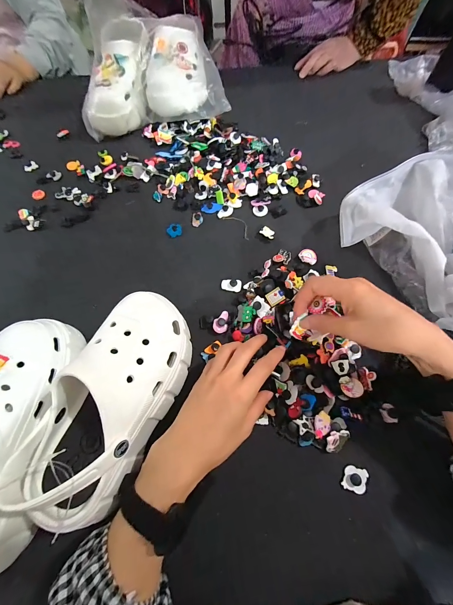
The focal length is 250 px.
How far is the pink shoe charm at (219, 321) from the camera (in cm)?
36.0
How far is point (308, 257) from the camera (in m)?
0.397
